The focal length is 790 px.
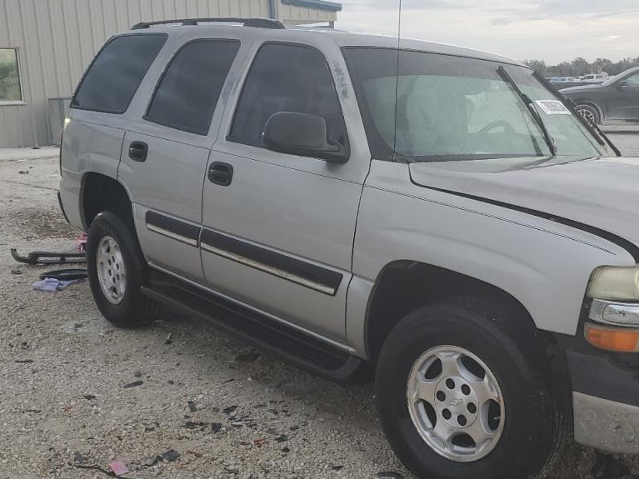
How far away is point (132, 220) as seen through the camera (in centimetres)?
504

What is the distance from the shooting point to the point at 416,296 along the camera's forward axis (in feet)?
11.3

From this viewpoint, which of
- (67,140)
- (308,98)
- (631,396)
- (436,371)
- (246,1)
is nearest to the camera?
(631,396)

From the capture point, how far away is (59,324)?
554 centimetres

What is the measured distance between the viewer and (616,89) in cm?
1887

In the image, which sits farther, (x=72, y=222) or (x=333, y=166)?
(x=72, y=222)

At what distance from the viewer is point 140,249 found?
5.01 meters

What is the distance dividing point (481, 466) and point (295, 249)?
1.34 meters

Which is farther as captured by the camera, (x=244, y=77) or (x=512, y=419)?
(x=244, y=77)

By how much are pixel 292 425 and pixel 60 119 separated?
52.0ft

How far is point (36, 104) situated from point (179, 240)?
15229 millimetres

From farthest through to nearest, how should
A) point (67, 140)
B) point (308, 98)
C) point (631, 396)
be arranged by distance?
point (67, 140) > point (308, 98) > point (631, 396)

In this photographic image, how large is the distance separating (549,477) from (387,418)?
0.77 m

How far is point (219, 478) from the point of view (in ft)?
11.2

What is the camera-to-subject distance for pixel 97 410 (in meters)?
4.15

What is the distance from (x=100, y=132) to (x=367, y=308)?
2710 millimetres

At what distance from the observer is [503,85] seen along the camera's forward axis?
167 inches

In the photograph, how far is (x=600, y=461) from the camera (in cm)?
343

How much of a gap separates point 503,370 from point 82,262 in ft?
16.7

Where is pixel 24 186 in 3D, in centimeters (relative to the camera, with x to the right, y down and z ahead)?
(-441, -79, 1228)

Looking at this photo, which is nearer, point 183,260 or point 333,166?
point 333,166

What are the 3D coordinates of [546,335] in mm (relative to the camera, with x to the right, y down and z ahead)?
(820, 347, 2779)

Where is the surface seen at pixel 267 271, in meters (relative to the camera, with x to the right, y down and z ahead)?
(-0.26, 0.16, 3.91)
